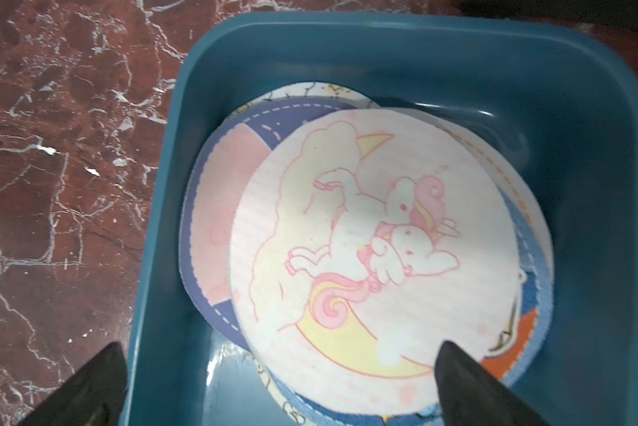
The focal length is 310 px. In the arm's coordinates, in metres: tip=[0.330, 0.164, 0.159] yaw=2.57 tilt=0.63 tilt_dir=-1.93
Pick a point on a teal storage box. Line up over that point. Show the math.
Teal storage box: at (418, 28)
Where the gripper would land: (304, 290)
Gap right in the image ≈ 0.066 m
Gap up in the image ≈ 0.139 m
Image right, in the arm's axes = (cos(yaw), sin(yaw)) = (cos(2.57), sin(2.57)) = (-0.841, 0.541)
Image up, in the arm's axes = (-sin(yaw), cos(yaw)) = (-0.541, -0.841)
Move = gap right * image right + gap up * image up = 0.066 * (-0.841, 0.541) + 0.139 * (-0.541, -0.841) = (-0.131, -0.081) m
Goal = tip + move = (0.330, 0.164) + (-0.131, -0.081) = (0.199, 0.083) m
Distance to move = sqrt((-0.131)^2 + (-0.081)^2) = 0.154 m
Lined up already (within 0.02 m)? 0.154 >= 0.02, so no
